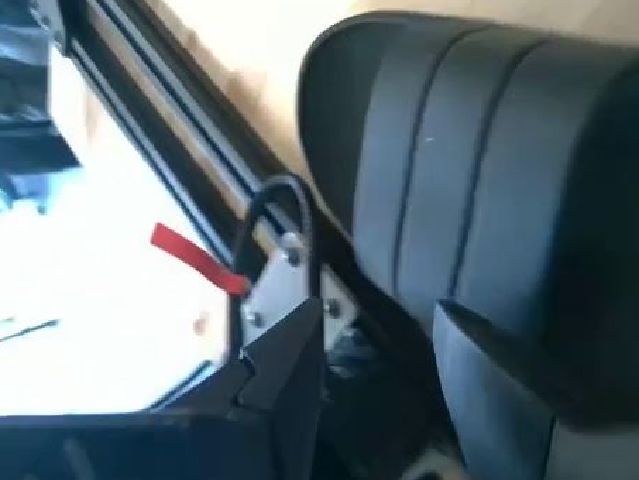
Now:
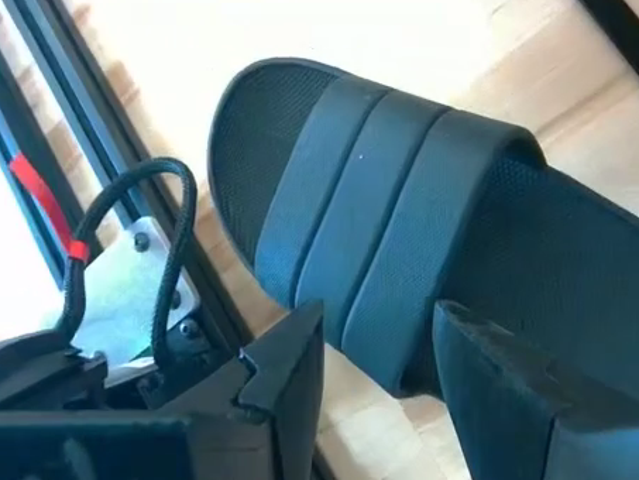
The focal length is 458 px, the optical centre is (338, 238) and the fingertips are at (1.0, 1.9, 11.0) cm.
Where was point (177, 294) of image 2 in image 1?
[332, 304]
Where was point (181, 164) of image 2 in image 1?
[296, 178]
